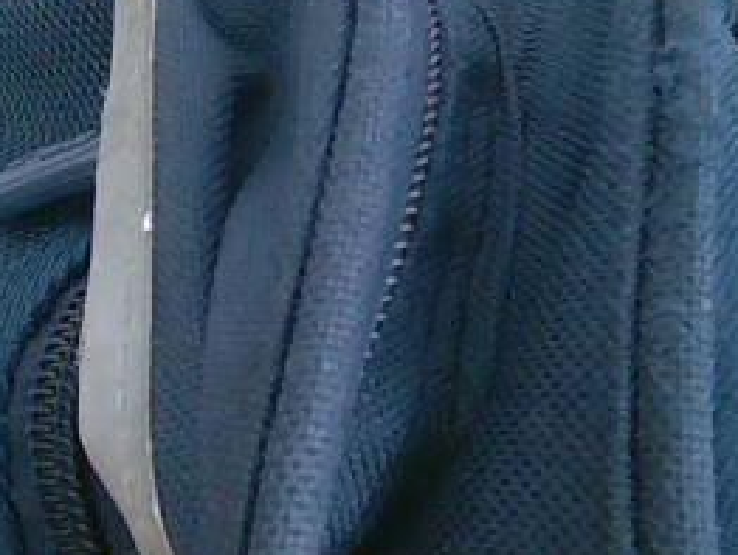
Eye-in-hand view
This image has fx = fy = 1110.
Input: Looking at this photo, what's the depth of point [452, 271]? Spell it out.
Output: ninety-seven millimetres
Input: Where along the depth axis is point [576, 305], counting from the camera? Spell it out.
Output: ninety-one millimetres
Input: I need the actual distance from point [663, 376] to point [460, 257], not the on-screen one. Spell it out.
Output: twenty-one millimetres
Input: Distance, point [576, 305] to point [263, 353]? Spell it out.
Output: twenty-six millimetres
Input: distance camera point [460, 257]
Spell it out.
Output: ninety-seven millimetres
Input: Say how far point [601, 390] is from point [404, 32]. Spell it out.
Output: thirty-one millimetres
